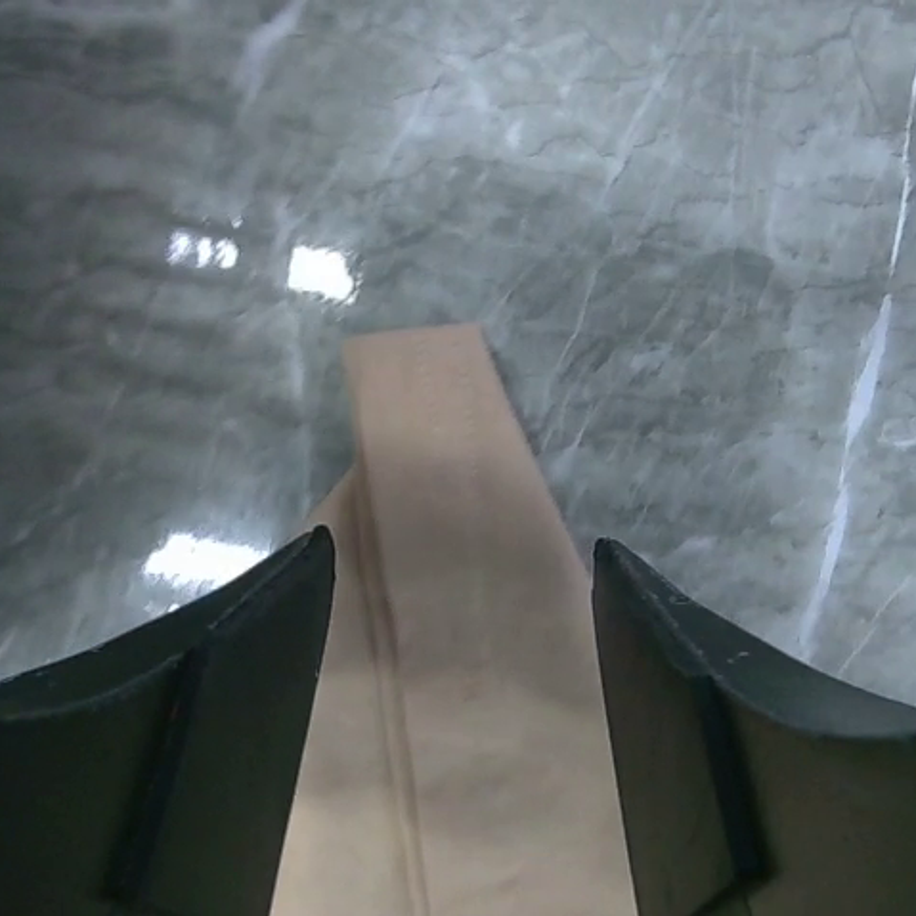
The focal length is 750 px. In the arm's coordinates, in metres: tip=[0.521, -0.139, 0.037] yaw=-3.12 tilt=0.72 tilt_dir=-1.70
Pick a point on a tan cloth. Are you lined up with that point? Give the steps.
Tan cloth: pixel (458, 798)
Spot straight below the gripper: (454, 531)
Gap right in the image ≈ 0.002 m
Gap up in the image ≈ -0.066 m
Image right, in the arm's axes = (cos(yaw), sin(yaw)) = (cos(-3.12), sin(-3.12)) = (-1.000, -0.022)
Image up, in the arm's axes = (-sin(yaw), cos(yaw)) = (0.022, -1.000)
Move = gap right × image right + gap up × image up = 0.002 × (-1.000, -0.022) + (-0.066) × (0.022, -1.000) = (-0.003, 0.066) m
New position = tip + move = (0.521, -0.139) + (-0.003, 0.066) = (0.518, -0.073) m
Length of the move = √((-0.003)² + 0.066²) = 0.066 m
Lined up (within 0.02 m)? 0.066 ≥ 0.02, so no
